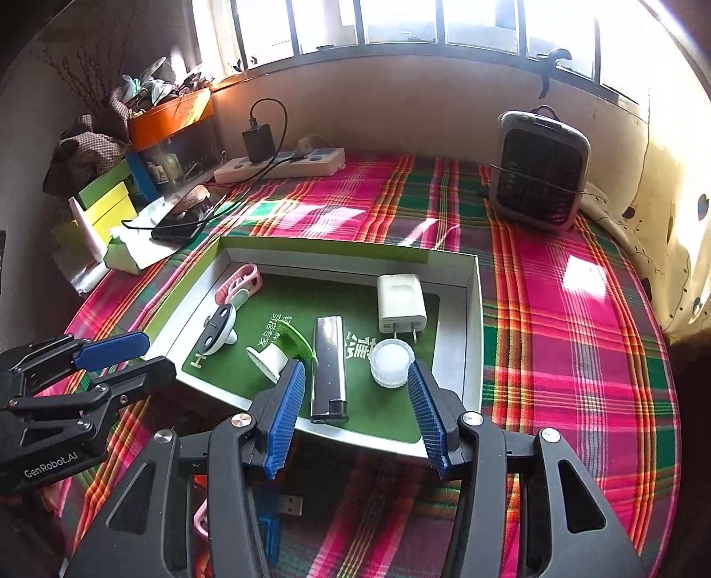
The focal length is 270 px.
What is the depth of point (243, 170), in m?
0.43
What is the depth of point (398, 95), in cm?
37.8
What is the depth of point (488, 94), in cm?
31.4
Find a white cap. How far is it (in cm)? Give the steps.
Location: (391, 358)
Edges: (381, 386), (398, 339)
Size in the image = √((398 − 381)² + (386 − 339)²) = 50 px
Real size ≈ 3.1 cm
Depth = focal length × real size ÷ size in the image = 270 × 3.1 ÷ 50 = 16.7 cm
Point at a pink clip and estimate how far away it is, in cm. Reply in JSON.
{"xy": [248, 278], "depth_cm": 22.6}
